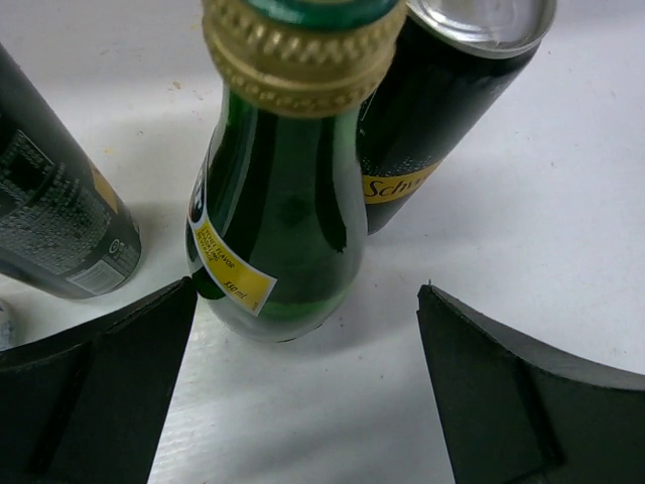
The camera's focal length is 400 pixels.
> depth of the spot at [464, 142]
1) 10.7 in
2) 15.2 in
1
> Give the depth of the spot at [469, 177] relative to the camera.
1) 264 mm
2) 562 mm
1
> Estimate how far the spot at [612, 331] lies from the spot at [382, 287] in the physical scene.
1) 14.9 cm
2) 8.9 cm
1
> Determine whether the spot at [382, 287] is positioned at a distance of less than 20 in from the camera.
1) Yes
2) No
1
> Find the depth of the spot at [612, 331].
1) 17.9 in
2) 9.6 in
2
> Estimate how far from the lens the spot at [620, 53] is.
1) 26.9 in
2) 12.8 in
2
